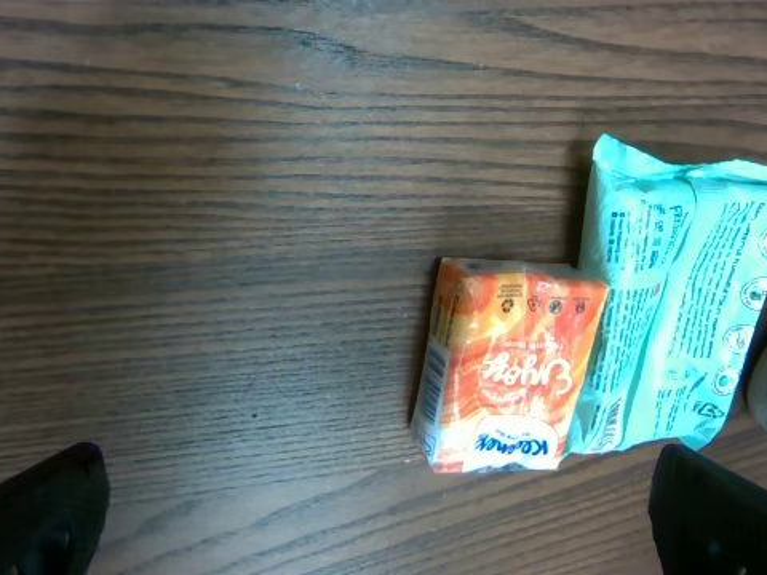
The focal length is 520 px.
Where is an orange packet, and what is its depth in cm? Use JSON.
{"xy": [515, 309], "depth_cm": 16.6}
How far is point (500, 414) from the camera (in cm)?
17.8
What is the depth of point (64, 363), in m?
0.16
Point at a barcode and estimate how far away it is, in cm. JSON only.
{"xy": [437, 358], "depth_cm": 17.8}
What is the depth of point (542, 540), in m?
0.24
